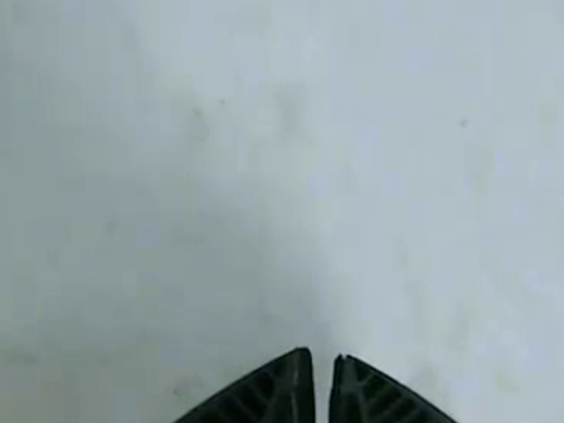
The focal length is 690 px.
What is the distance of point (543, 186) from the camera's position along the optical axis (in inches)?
4.76

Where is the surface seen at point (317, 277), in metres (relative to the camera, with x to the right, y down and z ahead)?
(0.007, 0.012, 0.130)

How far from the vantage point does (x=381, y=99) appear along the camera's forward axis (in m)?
0.124

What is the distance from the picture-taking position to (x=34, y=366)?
14.2cm

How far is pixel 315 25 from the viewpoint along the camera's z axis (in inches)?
4.87

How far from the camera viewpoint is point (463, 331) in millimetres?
127

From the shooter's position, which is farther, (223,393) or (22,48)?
(22,48)

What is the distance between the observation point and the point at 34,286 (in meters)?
0.140

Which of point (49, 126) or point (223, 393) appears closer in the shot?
point (223, 393)

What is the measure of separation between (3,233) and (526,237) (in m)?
0.099

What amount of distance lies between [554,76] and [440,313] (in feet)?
0.152

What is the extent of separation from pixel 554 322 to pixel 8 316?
0.105 metres

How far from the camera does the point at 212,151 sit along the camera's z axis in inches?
5.12

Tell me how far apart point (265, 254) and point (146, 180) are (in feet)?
0.085

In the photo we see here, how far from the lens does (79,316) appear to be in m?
0.139

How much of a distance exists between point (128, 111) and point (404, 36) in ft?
0.169

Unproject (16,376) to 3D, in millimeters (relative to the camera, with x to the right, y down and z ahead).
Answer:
(-53, 33, 143)

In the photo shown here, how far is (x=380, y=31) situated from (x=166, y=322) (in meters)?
0.067

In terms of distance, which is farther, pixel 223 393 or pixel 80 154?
pixel 80 154

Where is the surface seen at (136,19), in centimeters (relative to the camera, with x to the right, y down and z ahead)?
(-2.5, -3.4, 12.9)

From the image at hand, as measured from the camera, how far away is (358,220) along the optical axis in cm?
12.7
